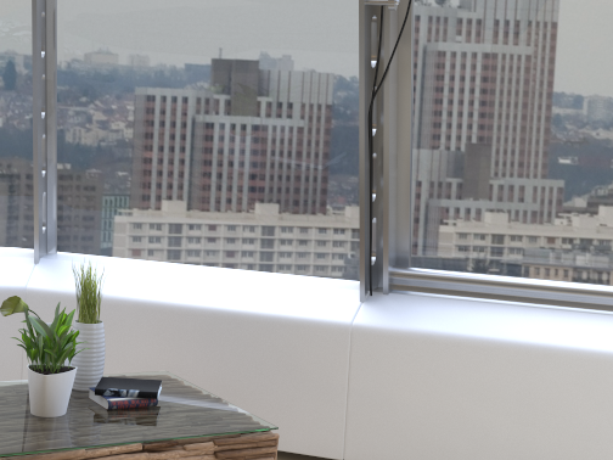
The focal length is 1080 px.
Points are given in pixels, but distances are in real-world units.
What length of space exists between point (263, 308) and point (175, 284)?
488 mm

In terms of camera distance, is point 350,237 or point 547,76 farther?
point 350,237

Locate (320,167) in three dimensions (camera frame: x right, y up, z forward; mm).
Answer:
(62, 285, 4901)

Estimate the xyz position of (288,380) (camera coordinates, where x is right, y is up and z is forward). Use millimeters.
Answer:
(-78, -637, 4620)

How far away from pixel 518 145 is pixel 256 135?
117 centimetres

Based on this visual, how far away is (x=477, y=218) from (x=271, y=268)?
3.30 feet

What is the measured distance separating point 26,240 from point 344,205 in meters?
1.68

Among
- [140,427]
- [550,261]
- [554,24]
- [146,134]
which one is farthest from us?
[146,134]

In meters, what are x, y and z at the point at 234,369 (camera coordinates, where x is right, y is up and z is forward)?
(-0.31, -0.60, 4.68)

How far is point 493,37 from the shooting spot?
14.8 feet

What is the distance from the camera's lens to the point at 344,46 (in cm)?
468

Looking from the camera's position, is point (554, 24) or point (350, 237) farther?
point (350, 237)

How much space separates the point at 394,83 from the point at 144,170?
1341 millimetres

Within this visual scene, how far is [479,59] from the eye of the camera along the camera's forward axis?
4.54 m

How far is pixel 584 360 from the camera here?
4301 mm

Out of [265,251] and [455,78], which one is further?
[265,251]

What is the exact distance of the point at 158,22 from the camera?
4867mm

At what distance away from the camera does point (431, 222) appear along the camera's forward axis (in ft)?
15.9

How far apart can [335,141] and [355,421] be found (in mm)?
1227

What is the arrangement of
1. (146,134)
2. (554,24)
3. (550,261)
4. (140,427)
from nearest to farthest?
(140,427) → (554,24) → (550,261) → (146,134)

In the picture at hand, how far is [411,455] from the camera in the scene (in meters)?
4.50

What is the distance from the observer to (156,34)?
4.89 metres

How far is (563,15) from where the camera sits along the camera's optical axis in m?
4.40
